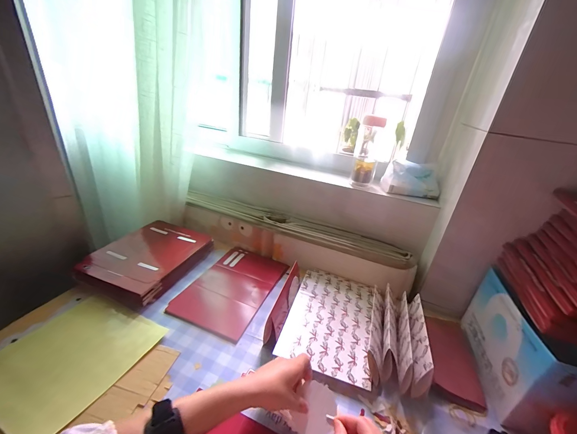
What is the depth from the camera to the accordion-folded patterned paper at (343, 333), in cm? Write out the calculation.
Edges: (287, 314), (434, 367)
Real size parallel to the image plane ≈ 32.9 cm
Size in pixels = sqrt((434 - 287)^2 + (367 - 314)^2) = 156 px
Focal length ≈ 260 px
Distance from the camera = focal length * real size / size in pixels = 260 * 32.9 / 156 = 54.8 cm
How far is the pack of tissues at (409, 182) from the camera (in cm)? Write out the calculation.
Edges: (380, 181), (439, 189)
Real size parallel to the image plane ≈ 15.7 cm
Size in pixels = sqrt((439 - 380)^2 + (189 - 181)^2) = 60 px
Distance from the camera = focal length * real size / size in pixels = 260 * 15.7 / 60 = 68.0 cm
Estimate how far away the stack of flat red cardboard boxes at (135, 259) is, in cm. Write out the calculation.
Edges: (98, 290), (204, 234)
Real size parallel to the image plane ≈ 31.2 cm
Size in pixels = sqrt((204 - 98)^2 + (290 - 234)^2) = 120 px
Distance from the camera = focal length * real size / size in pixels = 260 * 31.2 / 120 = 67.6 cm
